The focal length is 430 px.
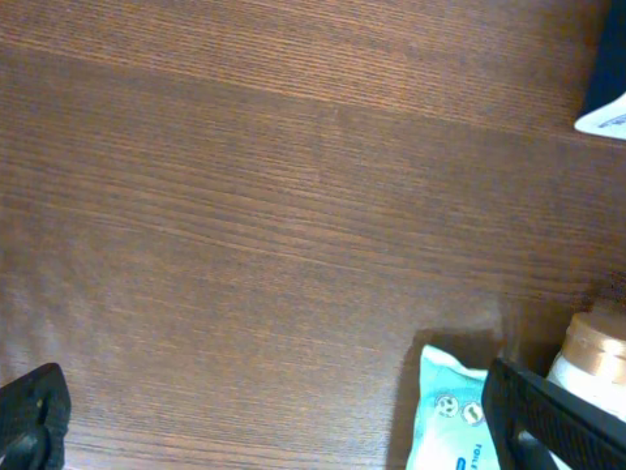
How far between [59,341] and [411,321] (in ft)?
0.80

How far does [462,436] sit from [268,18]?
0.29 meters

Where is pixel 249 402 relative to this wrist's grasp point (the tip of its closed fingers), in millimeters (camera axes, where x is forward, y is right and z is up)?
(198, -36, -83)

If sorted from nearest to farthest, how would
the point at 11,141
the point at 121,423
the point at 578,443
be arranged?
the point at 578,443
the point at 11,141
the point at 121,423

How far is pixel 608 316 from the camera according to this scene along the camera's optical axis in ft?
1.00

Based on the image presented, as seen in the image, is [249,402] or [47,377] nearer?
[47,377]

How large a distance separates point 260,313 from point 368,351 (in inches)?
3.11

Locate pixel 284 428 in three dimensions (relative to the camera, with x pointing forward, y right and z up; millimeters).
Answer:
(296, -20, -136)

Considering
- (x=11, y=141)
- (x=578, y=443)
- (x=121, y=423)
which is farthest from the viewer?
(x=121, y=423)

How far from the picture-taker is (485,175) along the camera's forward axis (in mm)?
289

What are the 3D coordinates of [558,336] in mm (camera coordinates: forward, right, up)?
(303, 168, -70)

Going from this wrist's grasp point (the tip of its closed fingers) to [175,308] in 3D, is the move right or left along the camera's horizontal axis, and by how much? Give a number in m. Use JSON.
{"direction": "left", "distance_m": 0.086}

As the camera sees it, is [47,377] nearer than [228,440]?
Yes

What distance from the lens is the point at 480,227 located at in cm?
29.2

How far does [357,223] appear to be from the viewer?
0.29 meters

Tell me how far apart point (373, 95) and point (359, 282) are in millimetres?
123

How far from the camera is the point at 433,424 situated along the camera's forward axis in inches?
11.06

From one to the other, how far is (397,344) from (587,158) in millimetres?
176

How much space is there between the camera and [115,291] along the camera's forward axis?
27.9 centimetres

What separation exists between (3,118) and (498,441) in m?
0.32

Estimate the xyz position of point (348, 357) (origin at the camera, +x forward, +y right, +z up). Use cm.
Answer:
(29.5, 2.4, -8.4)

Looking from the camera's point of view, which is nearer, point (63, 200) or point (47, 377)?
point (47, 377)

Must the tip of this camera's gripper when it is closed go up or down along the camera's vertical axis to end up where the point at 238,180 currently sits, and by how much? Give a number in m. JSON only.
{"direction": "up", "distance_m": 0.070}

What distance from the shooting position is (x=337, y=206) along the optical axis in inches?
11.21

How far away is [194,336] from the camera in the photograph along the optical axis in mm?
286

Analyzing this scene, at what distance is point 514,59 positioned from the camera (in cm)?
28.4

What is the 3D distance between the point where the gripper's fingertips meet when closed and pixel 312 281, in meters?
0.19
